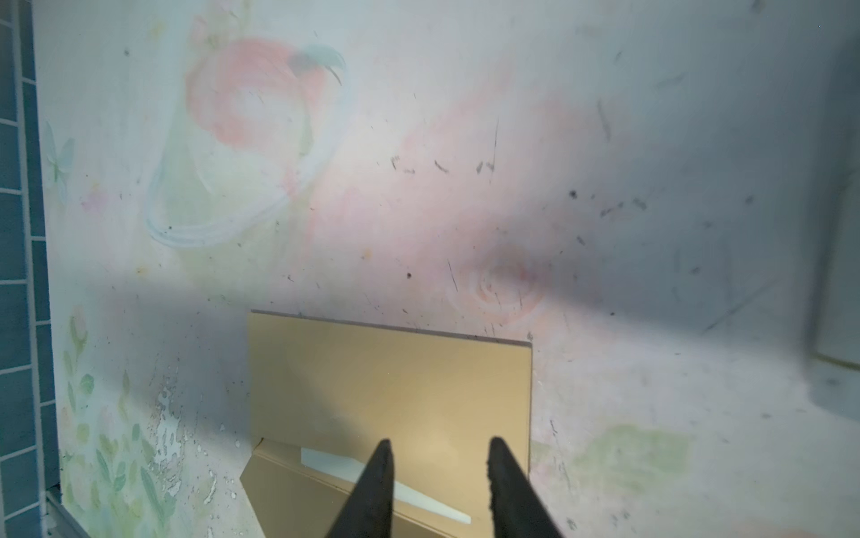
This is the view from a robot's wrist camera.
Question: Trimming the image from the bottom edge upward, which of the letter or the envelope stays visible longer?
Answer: the envelope

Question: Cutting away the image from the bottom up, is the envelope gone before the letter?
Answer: no

